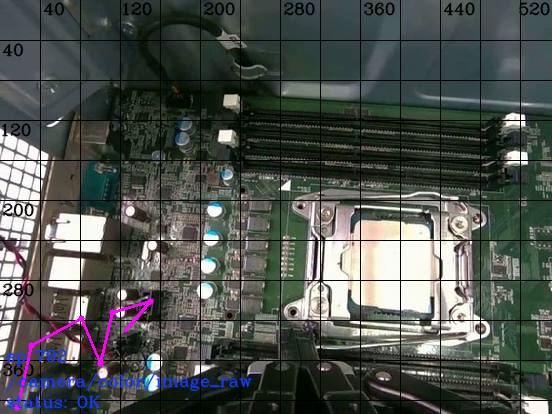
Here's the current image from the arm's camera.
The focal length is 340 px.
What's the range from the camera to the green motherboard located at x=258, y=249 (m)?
0.176 m.

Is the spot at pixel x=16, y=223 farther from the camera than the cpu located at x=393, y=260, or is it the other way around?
The cpu located at x=393, y=260.

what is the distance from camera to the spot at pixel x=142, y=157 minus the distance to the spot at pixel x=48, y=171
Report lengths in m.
0.039 m.

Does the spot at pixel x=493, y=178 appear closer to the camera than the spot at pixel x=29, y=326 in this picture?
No.

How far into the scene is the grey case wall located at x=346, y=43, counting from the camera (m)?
0.156 m.

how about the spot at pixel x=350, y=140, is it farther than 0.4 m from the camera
No.

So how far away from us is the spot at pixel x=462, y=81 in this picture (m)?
0.173 m.

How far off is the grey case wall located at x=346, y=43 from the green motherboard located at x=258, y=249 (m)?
0.107 m.

